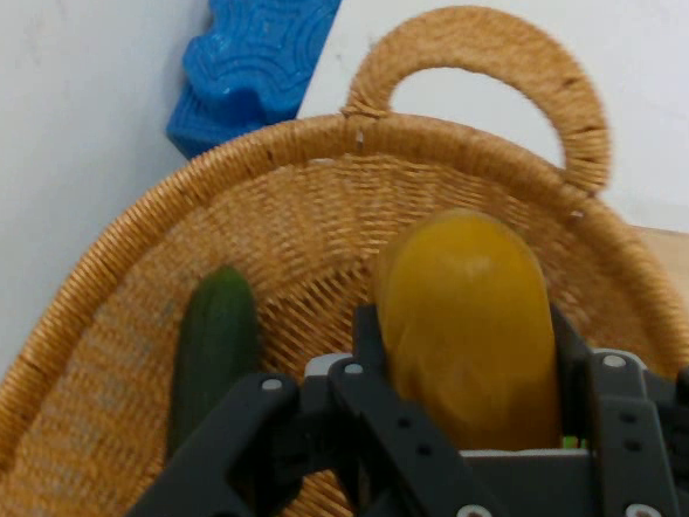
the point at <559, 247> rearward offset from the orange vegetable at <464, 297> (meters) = 0.139
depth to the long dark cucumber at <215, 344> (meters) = 0.315
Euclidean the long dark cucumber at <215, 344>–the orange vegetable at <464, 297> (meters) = 0.183
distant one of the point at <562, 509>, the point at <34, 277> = point at <34, 277>
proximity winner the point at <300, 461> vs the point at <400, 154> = point at <300, 461>
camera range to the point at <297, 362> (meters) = 0.348
